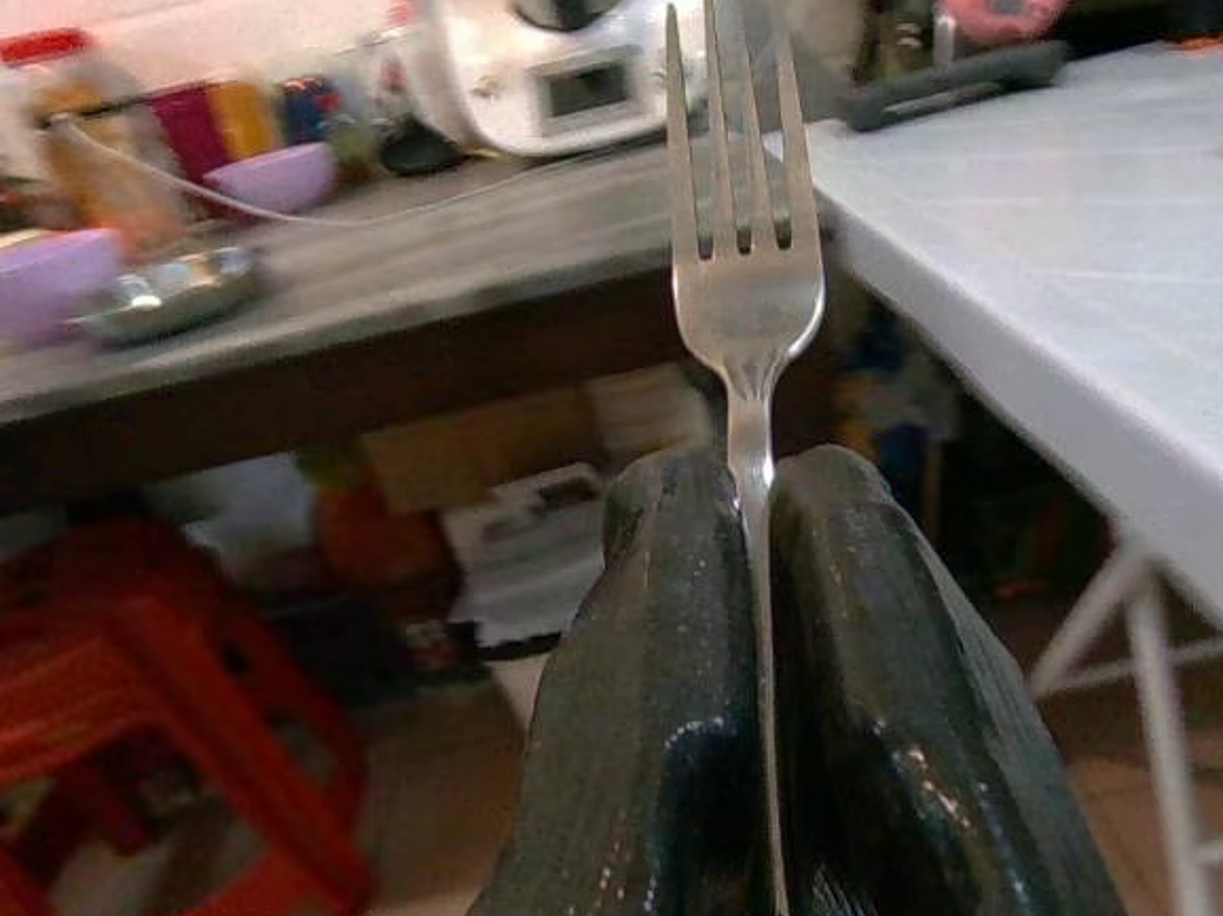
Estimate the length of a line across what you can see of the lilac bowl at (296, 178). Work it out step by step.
Physical size ≈ 11.8 cm
Edges: (231, 196), (335, 168)
Apparent size = √((335 − 231)² + (196 − 168)²) = 108 px
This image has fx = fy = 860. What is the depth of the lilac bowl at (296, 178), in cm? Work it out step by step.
Depth = focal length × physical size / apparent size = 860 × 11.8 / 108 = 94.0 cm
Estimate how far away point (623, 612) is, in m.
0.067
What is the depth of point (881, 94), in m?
0.745
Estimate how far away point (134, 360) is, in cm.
56.9
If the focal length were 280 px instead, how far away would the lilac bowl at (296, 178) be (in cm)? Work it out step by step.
Depth = focal length × physical size / apparent size = 280 × 11.8 / 108 = 30.6 cm
